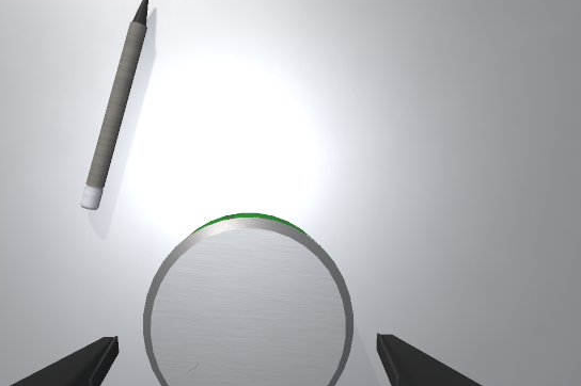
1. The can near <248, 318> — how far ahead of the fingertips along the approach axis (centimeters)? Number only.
1.9
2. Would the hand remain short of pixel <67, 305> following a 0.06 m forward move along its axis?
No.
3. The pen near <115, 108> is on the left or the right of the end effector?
left
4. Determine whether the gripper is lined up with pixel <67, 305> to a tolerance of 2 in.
No.
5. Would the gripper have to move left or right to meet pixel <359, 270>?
right
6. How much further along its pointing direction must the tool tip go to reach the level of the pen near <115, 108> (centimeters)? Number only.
6.1
